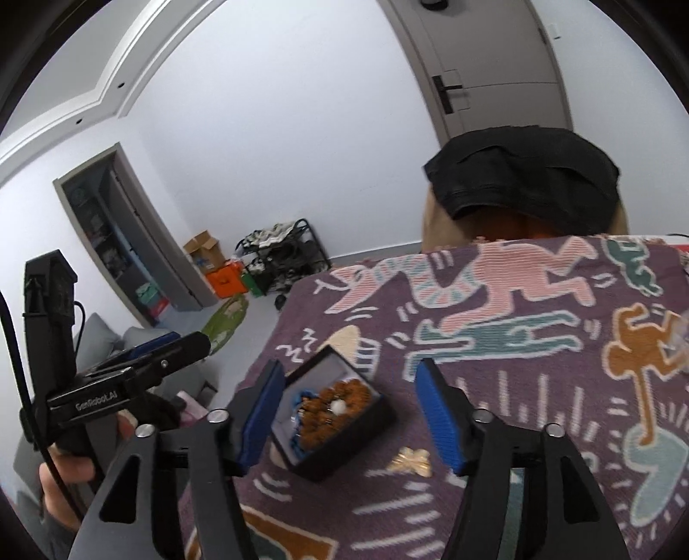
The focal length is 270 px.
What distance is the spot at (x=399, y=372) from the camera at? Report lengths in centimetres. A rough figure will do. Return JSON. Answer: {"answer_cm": 31}
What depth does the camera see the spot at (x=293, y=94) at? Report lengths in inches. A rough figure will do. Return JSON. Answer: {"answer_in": 50}
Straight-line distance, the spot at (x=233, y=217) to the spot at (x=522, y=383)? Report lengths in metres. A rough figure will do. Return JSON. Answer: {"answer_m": 2.29}
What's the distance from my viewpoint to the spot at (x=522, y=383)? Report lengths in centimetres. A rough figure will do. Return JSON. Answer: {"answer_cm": 23}
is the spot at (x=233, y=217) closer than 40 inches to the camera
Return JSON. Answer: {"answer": false}
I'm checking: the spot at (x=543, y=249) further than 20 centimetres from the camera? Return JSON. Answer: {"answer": true}
